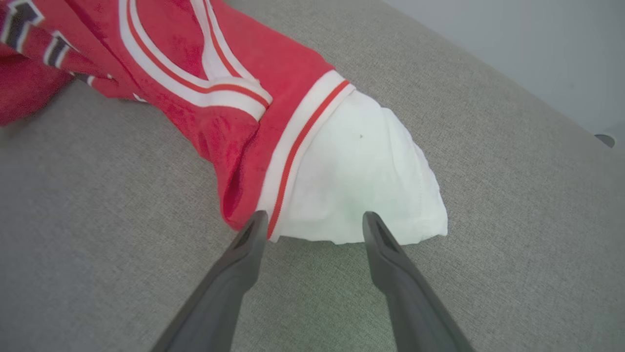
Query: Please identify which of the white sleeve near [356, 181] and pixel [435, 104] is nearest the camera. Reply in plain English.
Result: In this photo, of the white sleeve near [356, 181] and pixel [435, 104], the one closer to the camera is the white sleeve near [356, 181].
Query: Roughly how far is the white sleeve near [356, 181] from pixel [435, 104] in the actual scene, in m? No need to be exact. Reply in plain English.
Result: The white sleeve near [356, 181] and pixel [435, 104] are 0.14 m apart.
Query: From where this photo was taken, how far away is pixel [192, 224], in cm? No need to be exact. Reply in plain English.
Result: The z-distance from the camera to pixel [192, 224] is 15 cm.
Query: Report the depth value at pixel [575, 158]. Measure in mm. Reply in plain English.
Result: Pixel [575, 158] has a depth from the camera of 230 mm.
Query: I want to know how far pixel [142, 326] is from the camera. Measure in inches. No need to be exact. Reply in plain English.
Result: From the lens, pixel [142, 326] is about 5 in away.
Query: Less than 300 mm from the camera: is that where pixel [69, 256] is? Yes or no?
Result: yes
